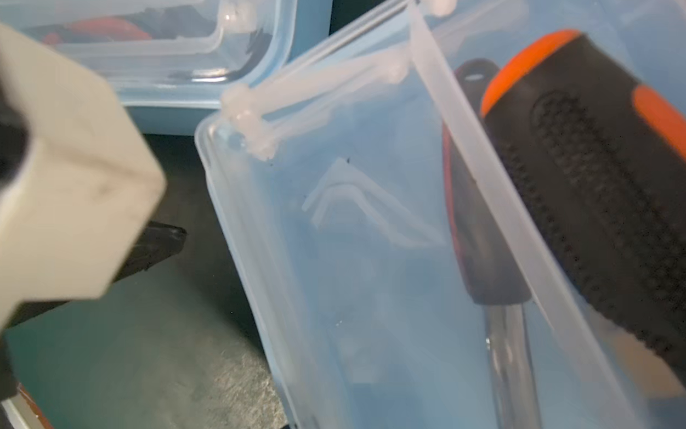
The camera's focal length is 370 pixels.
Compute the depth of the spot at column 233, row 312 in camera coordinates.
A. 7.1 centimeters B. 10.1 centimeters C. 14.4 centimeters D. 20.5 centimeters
D. 20.5 centimeters
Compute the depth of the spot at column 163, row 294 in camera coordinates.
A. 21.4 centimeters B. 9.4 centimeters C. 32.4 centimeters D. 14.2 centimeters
A. 21.4 centimeters
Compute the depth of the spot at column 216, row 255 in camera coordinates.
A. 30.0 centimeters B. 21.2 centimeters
B. 21.2 centimeters
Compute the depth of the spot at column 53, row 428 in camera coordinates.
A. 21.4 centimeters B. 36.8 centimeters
A. 21.4 centimeters
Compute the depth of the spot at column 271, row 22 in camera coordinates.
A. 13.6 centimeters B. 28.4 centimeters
A. 13.6 centimeters
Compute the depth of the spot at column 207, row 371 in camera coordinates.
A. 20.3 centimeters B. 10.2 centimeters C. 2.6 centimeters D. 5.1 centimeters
A. 20.3 centimeters
